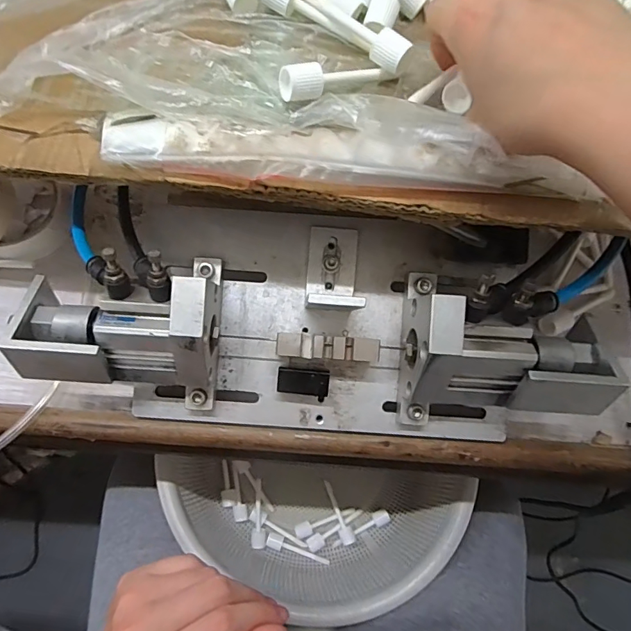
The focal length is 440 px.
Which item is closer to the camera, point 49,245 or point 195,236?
point 195,236

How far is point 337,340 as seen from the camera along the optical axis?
0.985ft

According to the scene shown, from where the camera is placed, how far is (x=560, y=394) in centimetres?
29.2

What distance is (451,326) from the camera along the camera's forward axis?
27.0 cm

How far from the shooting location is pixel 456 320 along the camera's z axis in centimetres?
27.0

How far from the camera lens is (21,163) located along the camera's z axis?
0.245 metres

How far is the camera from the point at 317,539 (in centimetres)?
56.2

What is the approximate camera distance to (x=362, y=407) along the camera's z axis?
1.098 feet

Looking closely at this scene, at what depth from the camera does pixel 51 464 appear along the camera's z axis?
0.935 meters

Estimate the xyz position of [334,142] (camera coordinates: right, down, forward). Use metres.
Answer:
(0.010, -0.094, 0.247)

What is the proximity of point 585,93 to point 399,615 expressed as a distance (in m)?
0.477

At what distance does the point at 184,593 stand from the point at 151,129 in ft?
0.828

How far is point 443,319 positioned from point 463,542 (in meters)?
0.356

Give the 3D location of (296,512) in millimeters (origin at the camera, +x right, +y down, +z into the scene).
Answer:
(-26, 258, 575)

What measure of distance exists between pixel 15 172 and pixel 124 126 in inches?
2.82

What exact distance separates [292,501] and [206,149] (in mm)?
479

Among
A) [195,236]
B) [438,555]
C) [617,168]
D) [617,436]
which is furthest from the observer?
[438,555]

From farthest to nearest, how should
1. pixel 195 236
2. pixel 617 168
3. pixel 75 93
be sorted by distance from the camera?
pixel 195 236 > pixel 75 93 > pixel 617 168

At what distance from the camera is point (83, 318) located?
281mm

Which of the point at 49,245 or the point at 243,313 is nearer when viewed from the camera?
the point at 243,313

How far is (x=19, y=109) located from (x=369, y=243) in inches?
9.45

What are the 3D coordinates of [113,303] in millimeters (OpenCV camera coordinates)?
(-126, -7, 268)
